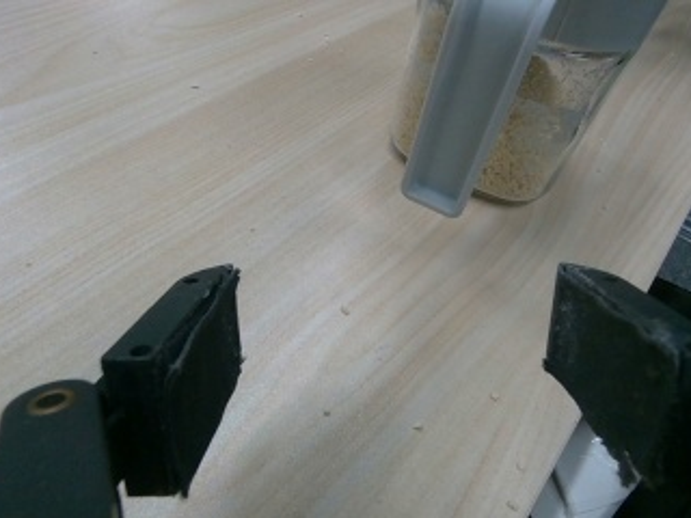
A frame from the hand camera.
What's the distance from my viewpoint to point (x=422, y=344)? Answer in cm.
approximately 15.0 cm

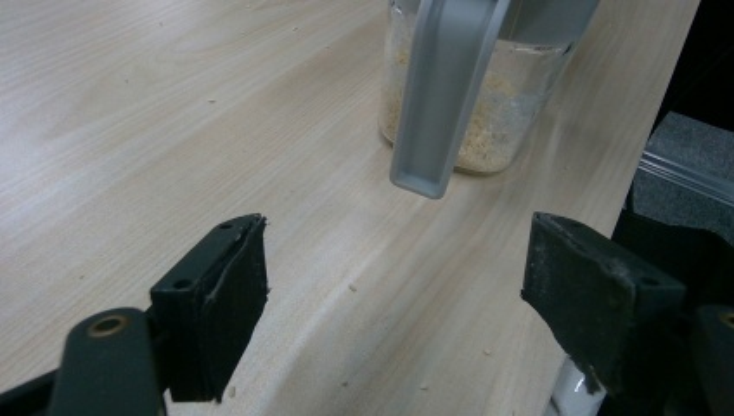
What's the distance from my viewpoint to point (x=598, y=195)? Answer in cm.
approximately 18.0 cm

